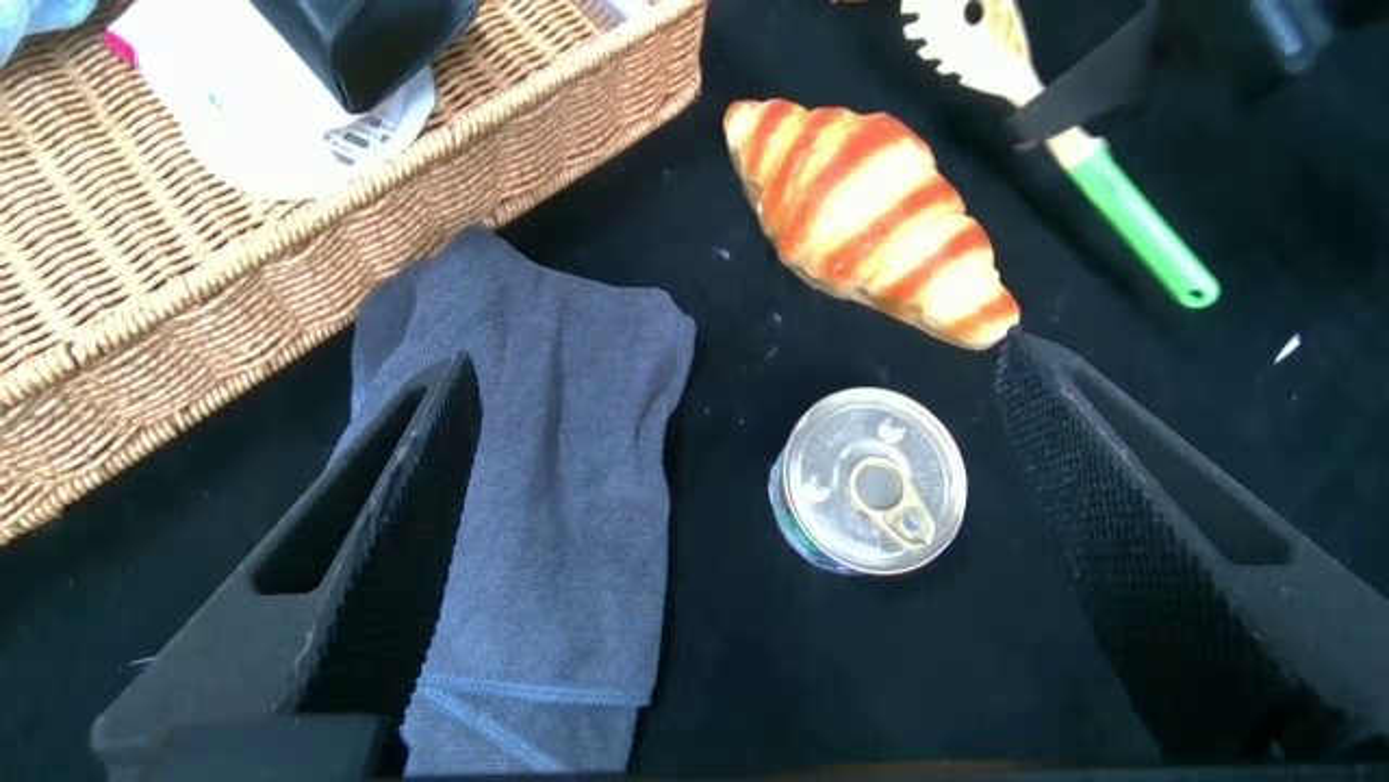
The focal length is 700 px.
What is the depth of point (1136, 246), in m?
0.279
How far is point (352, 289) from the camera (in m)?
0.270
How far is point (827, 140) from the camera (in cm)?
28.8
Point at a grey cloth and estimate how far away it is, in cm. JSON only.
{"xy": [532, 691], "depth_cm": 23.6}
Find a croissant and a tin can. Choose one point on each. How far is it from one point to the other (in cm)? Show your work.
Croissant: pixel (871, 229), depth ≈ 28.2 cm
Tin can: pixel (864, 489), depth ≈ 24.7 cm
Difference in the image plane ≈ 10.0 cm
Depth difference = 28.2 − 24.7 = 3.5 cm
Straight-line distance = √(difference in the image plane² + depth difference²) = √(10.0² + 3.5²) = 10.6 cm
